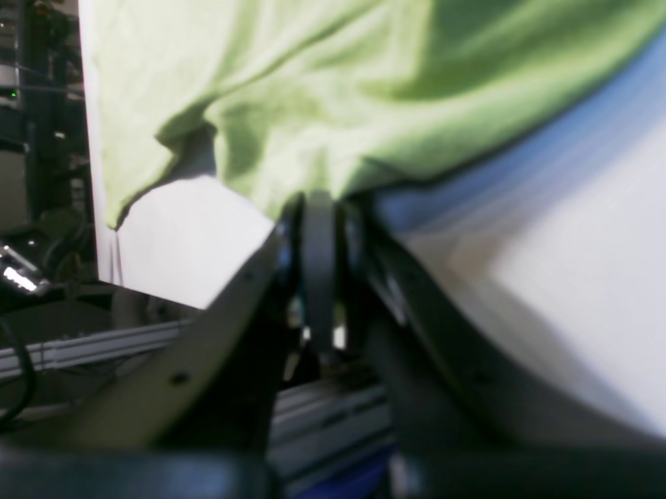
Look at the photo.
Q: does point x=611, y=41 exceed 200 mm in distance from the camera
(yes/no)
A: no
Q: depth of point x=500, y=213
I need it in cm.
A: Close to 10.3 cm.
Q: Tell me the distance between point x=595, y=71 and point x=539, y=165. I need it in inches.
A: Straight line: 0.9 in.
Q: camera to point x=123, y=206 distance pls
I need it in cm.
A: It's about 44.9 cm away.
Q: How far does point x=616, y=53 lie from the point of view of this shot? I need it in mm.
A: Maybe 80 mm.
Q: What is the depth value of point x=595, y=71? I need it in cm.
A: 8.3 cm.
